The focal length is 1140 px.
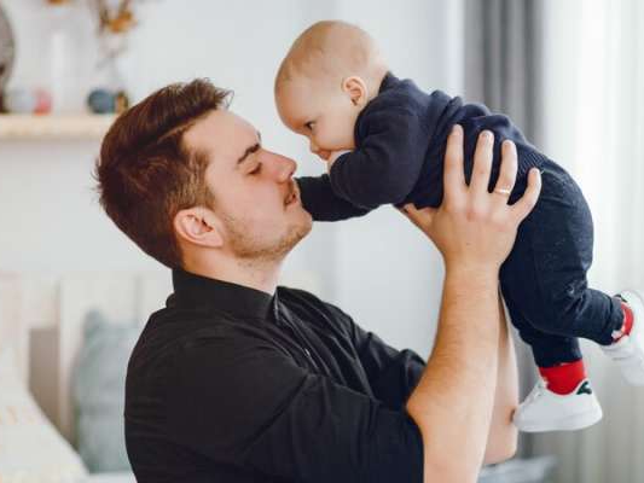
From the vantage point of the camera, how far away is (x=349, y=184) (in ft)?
5.02

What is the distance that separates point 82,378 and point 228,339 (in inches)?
74.6

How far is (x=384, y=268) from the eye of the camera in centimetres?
375

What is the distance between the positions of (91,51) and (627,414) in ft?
6.19

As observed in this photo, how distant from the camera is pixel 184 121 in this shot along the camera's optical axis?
1.65 meters

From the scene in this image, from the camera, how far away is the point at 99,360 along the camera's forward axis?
3255 mm

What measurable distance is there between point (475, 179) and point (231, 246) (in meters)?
0.38

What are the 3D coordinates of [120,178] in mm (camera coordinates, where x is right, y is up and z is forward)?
(-290, 91, 1654)

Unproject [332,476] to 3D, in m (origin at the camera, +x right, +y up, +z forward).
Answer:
(0.01, -0.28, 1.38)

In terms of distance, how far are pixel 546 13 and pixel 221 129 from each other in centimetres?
181

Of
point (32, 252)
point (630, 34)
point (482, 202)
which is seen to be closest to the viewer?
point (482, 202)

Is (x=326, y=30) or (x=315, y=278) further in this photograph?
(x=315, y=278)

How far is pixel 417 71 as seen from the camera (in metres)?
3.67

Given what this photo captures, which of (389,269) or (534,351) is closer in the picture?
(534,351)

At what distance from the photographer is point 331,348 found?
172 cm

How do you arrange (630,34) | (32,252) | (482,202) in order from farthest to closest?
(32,252)
(630,34)
(482,202)

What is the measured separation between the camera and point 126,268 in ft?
11.8

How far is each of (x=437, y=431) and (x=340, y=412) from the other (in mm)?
124

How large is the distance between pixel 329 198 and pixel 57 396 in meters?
1.95

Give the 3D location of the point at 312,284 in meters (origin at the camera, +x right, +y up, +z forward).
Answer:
(-0.03, -0.14, 3.66)

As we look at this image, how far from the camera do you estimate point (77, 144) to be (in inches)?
138

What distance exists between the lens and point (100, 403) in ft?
10.6

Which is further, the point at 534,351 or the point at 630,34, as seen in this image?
the point at 630,34
